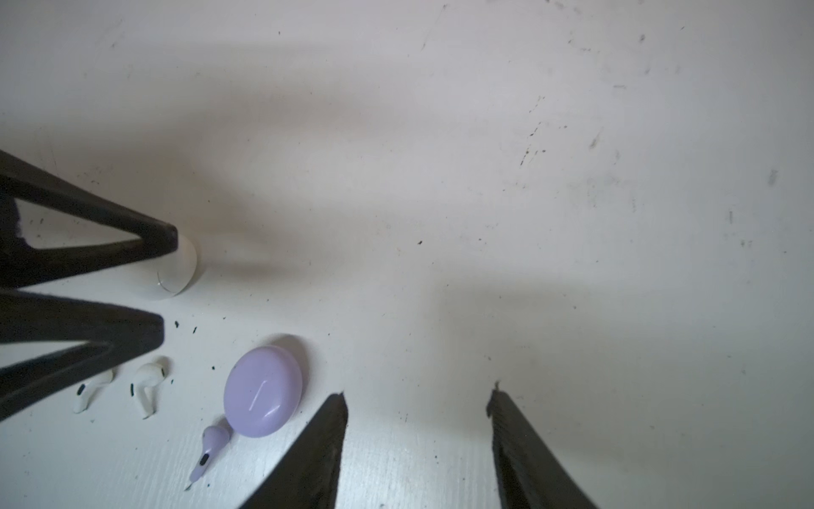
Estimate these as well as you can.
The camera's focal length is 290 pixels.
(1) Suppose a robot must pull the seated earbud at (148,377), not push it, so it ends up further off-centre in the image. Which side of the seated earbud at (148,377) should the gripper hold, left or right?
Solution: Left.
(2) Cropping away the half of the image without the seated earbud at (148,377), which half would be kept, right or left?
Solution: Left.
